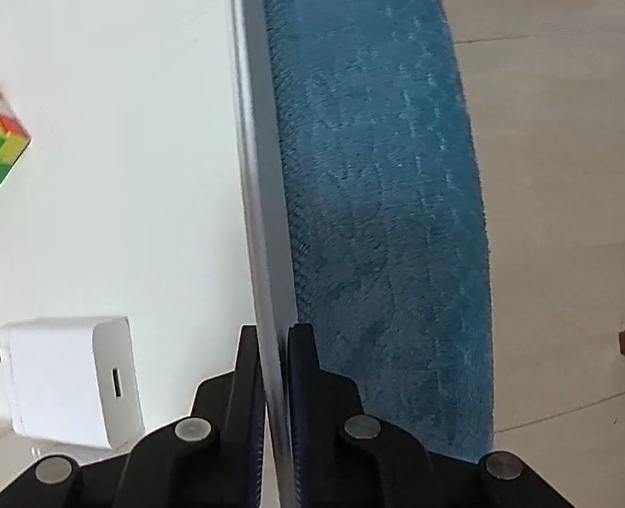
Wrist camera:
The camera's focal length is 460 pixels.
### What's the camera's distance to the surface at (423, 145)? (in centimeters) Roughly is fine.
17 centimetres.

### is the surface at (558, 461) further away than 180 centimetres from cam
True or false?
False.

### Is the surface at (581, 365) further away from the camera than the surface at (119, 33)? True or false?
True.

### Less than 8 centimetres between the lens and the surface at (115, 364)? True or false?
False.

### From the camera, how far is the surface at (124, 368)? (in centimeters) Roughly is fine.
18 centimetres.

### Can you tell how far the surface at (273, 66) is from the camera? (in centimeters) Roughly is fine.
18 centimetres.

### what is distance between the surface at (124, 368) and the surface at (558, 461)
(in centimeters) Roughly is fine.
94 centimetres.

